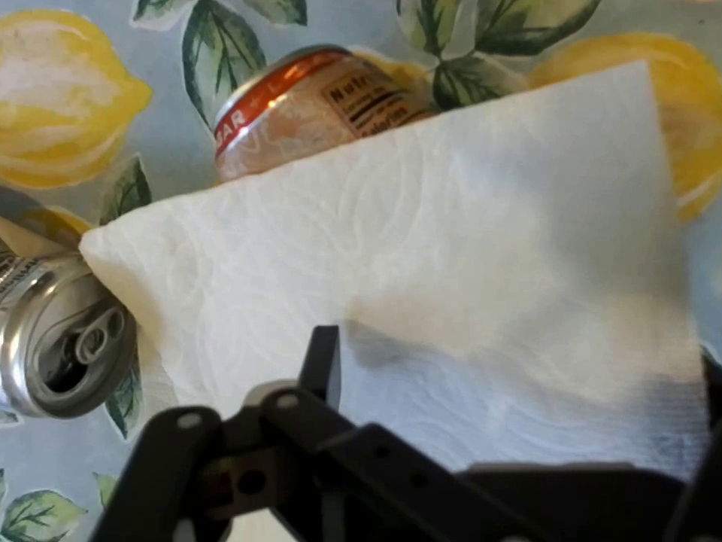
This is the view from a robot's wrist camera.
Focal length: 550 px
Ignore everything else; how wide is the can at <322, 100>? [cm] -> 2.9 cm
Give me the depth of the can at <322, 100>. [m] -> 0.150 m
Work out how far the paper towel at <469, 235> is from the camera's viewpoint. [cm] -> 13.8 cm
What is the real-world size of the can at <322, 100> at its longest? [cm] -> 5.3 cm
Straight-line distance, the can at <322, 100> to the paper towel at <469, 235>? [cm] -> 5.5 cm
